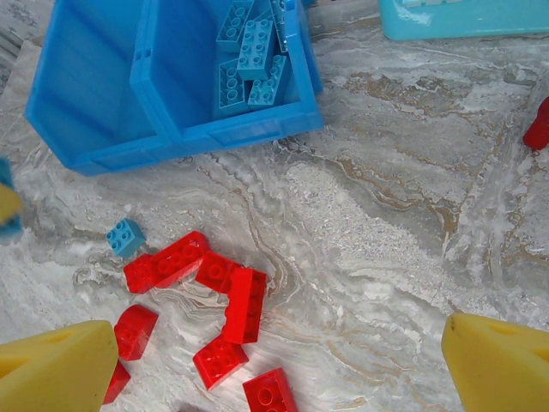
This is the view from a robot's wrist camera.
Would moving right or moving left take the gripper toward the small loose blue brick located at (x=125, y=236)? left
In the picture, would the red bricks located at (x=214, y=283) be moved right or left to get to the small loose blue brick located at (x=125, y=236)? left
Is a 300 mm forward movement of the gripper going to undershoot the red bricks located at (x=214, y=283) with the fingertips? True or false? false
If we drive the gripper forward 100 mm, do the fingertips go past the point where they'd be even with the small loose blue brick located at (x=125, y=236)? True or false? false
